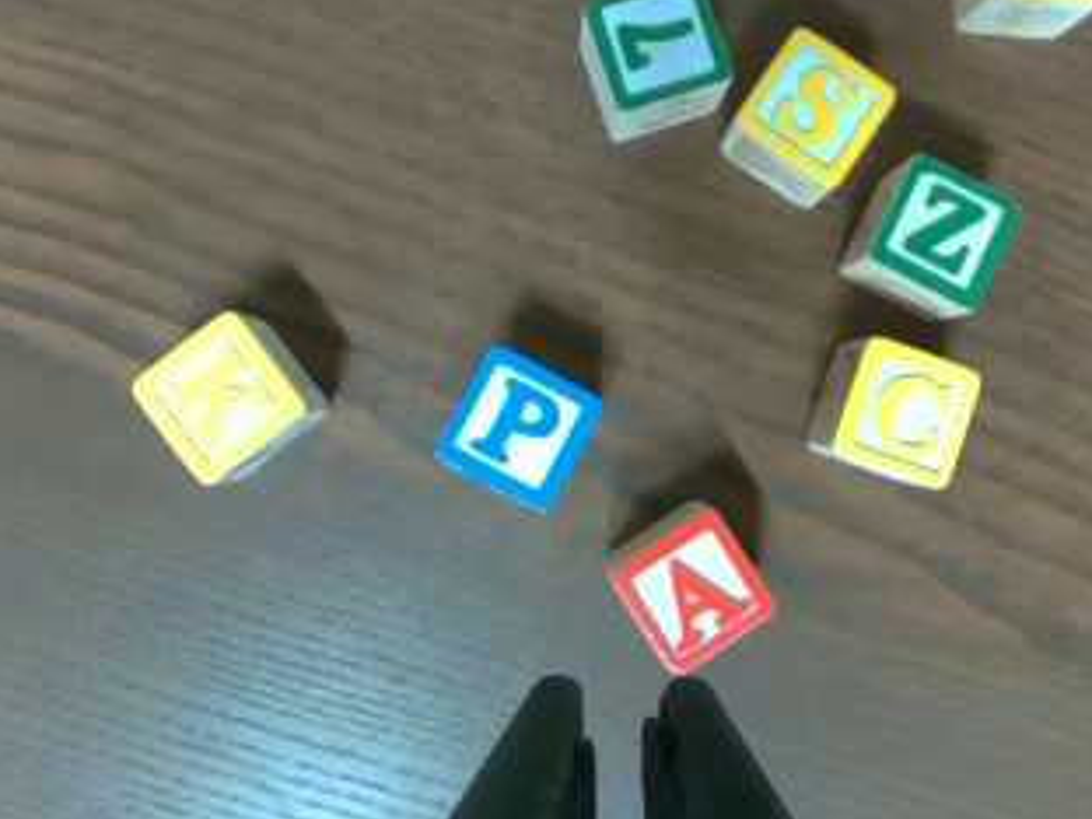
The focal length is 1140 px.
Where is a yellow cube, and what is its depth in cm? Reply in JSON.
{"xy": [229, 393], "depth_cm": 26.5}
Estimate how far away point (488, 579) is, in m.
0.295
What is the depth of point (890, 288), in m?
0.293
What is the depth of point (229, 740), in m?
0.289
